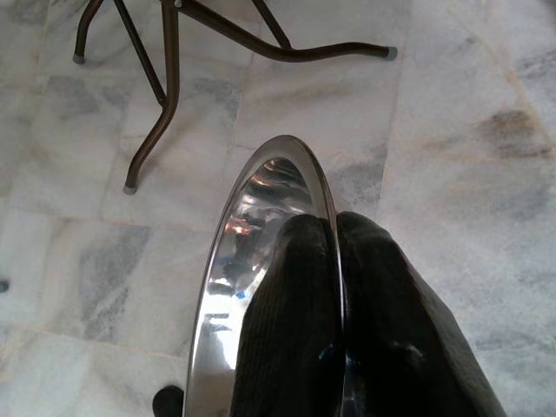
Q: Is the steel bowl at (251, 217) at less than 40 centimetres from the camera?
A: Yes
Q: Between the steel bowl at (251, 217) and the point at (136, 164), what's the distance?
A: Around 59.7 centimetres
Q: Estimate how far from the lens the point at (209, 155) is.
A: Around 77.0 centimetres
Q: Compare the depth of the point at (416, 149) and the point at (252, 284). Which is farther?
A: The point at (416, 149)
